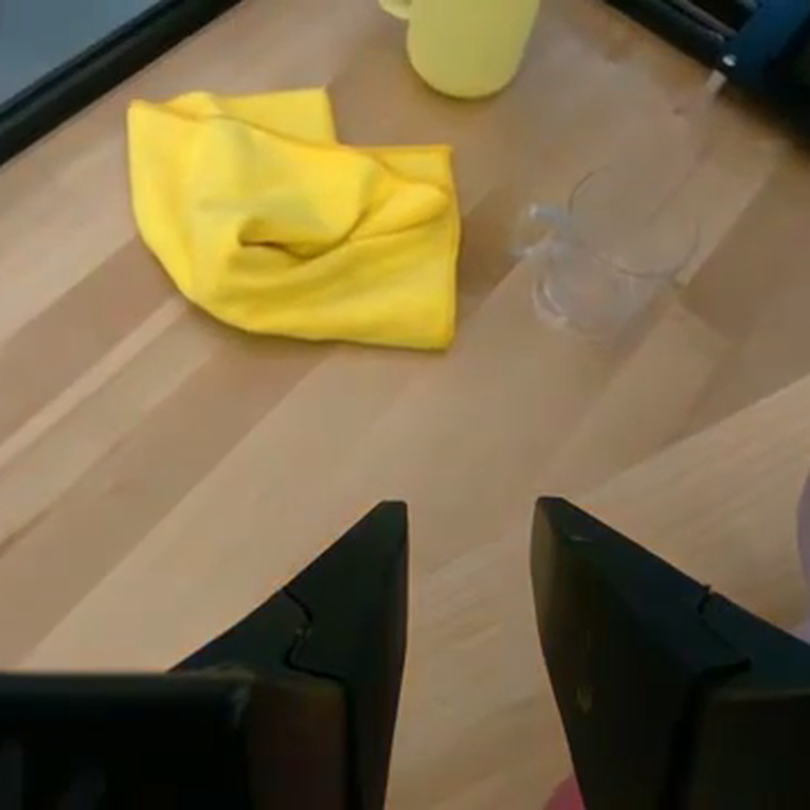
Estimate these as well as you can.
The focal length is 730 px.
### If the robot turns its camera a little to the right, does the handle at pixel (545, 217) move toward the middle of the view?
Yes.

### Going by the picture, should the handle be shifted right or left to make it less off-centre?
Left.

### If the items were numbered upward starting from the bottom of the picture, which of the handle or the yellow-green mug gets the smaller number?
The handle.

